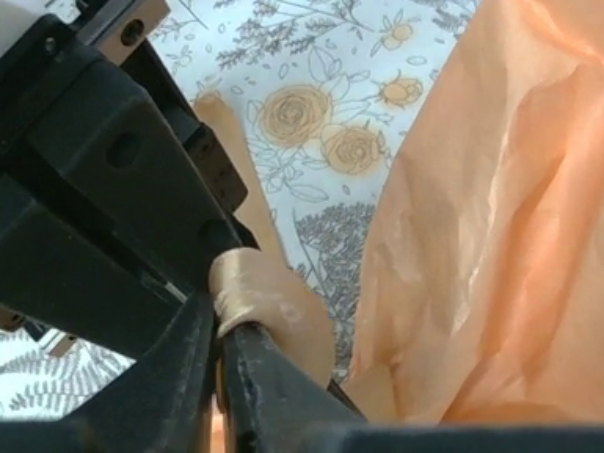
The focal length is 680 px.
Next, the distance between the point at (438,171) and the point at (256,44). I need it in inches. Tell me briefly. -> 7.4 inches
Next, the distance between the point at (223,93) and the point at (469,213). I need it in inches. Tell me briefly. -> 7.8 inches
Next, the distance between the point at (498,286) and the point at (498,372). I need it in inches. Tell me briefly. -> 1.4 inches
Guess how far the point at (438,171) is from the lens. I need it in inches. Tell me briefly. -> 9.2 inches or so.
